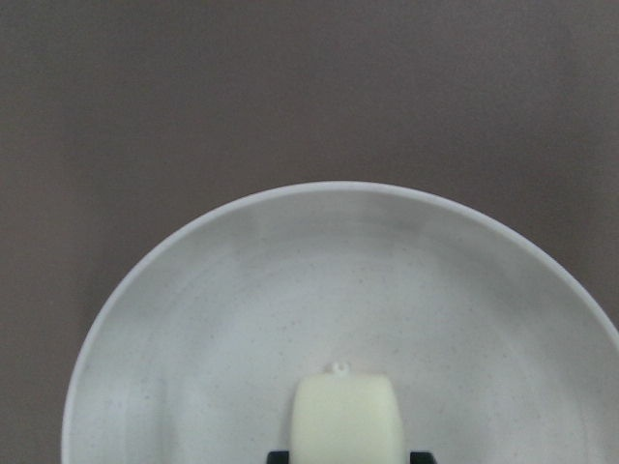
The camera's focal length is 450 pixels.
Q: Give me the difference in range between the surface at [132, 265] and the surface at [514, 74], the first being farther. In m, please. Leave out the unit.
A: 0.024
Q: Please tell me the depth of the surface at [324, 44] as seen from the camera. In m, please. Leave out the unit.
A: 0.169
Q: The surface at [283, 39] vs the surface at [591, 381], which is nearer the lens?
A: surface at [591, 381]
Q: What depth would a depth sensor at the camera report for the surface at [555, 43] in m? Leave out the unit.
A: 0.158
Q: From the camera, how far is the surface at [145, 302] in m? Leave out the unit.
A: 0.162
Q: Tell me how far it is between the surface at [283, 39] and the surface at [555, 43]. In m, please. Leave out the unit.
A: 0.098
